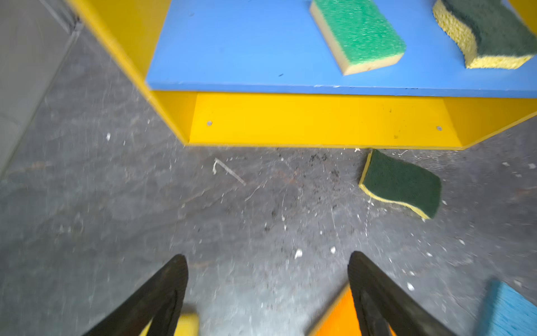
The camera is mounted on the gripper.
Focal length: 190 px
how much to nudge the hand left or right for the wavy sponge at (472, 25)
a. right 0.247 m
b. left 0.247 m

a

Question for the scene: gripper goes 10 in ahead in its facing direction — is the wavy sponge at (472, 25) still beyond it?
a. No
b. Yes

a

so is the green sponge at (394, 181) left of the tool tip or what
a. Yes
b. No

b

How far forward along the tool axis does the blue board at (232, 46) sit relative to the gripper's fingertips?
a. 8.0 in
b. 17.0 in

a

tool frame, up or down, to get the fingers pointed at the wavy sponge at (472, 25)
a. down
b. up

b

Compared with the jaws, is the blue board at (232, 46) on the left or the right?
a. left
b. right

a

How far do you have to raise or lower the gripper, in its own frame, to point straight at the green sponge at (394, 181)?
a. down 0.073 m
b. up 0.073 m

a

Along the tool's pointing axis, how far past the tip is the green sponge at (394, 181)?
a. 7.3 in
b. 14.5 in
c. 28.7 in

a

